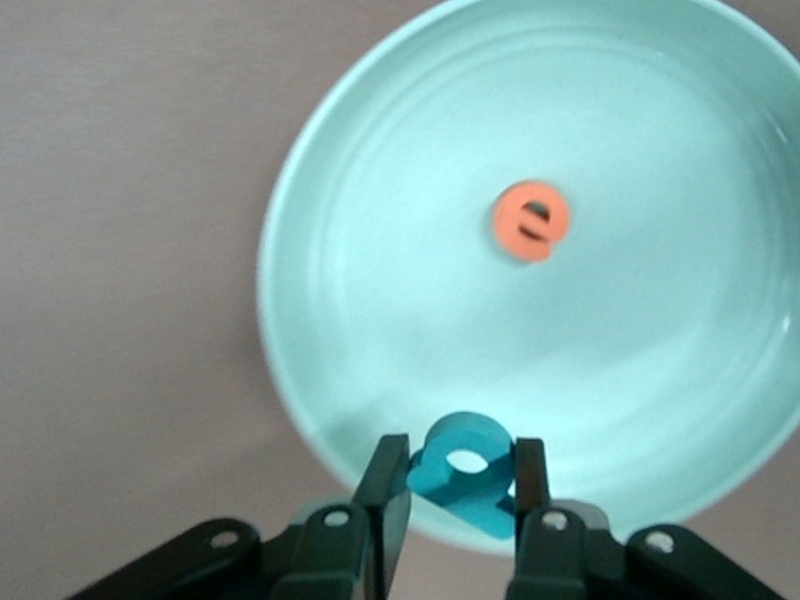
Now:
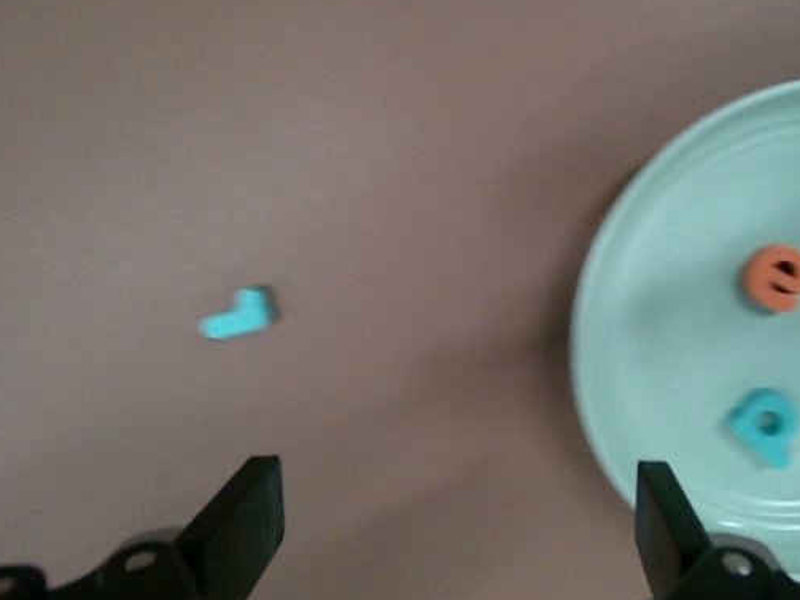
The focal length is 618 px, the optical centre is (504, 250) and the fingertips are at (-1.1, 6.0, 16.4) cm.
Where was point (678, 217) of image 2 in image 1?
[391, 165]
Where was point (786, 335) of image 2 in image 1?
[545, 287]
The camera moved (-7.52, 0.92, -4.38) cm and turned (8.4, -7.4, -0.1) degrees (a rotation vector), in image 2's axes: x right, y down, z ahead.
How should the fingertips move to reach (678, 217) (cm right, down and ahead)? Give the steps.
In image 1: (391, 165)
Lens distortion: small
Corrected for the turn = (391, 165) rotated by (-8.4, 7.4, 0.1) degrees = (473, 257)
Parallax in x = 473 - 678 = -205 px
Pixels from centre = 473 - 504 = -31 px
Depth = (focal length * move right - pixels from centre * move ahead) / parallax = (618 * (-7.52) - (-31) * (-4.38)) / (-205) = (-4647.36 - 135.78) / (-205) = -4783.14 / (-205) = 23.3 cm
Right of the camera = (x - centre x) * depth / focal length = (678 - 504) * 23.3 / 618 = 6.6 cm
Down from the camera = (y - centre y) * depth / focal length = (217 - 250) * 23.3 / 618 = -1.2 cm
From the fingertips = (right, down, depth) - fingertips = (6.6, -1.2, 23.3) - (-1.1, 6.0, 16.4) = (7.7, -7.2, 6.9) cm
Between the fingers? no
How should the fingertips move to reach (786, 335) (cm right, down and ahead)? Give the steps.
In image 1: (545, 287)
Lens distortion: small
Corrected for the turn = (545, 287) rotated by (-8.4, 7.4, 0.1) degrees = (628, 381)
Parallax in x = 628 - 786 = -158 px
Pixels from centre = 628 - 504 = 124 px
Depth = (focal length * move right - pixels from centre * move ahead) / parallax = (618 * (-7.52) - 124 * (-4.38)) / (-158) = (-4647.36 - (-543.12)) / (-158) = -4104.24 / (-158) = 26.0 cm
Right of the camera = (x - centre x) * depth / focal length = (786 - 504) * 26.0 / 618 = 11.9 cm
Down from the camera = (y - centre y) * depth / focal length = (335 - 250) * 26.0 / 618 = 3.6 cm
From the fingertips = (right, down, depth) - fingertips = (11.9, 3.6, 26.0) - (-1.1, 6.0, 16.4) = (13.0, -2.4, 9.6) cm
Between the fingers? no
